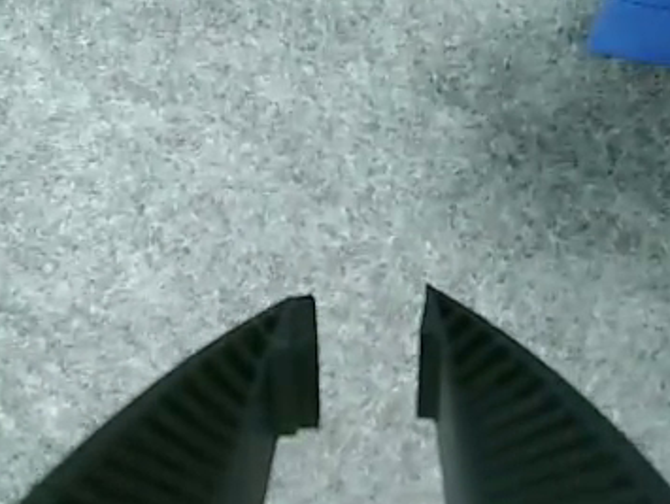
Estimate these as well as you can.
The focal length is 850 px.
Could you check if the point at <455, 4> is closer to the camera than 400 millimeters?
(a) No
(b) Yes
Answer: (b) Yes
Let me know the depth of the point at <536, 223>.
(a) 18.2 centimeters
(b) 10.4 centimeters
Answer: (a) 18.2 centimeters
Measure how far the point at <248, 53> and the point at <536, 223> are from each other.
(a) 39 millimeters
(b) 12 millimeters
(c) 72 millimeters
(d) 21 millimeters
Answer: (c) 72 millimeters
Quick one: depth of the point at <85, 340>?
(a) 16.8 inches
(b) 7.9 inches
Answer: (b) 7.9 inches
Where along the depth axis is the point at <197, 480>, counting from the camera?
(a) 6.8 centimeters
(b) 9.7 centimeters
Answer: (b) 9.7 centimeters
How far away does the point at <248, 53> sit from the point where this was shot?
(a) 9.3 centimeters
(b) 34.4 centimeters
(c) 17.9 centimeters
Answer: (c) 17.9 centimeters
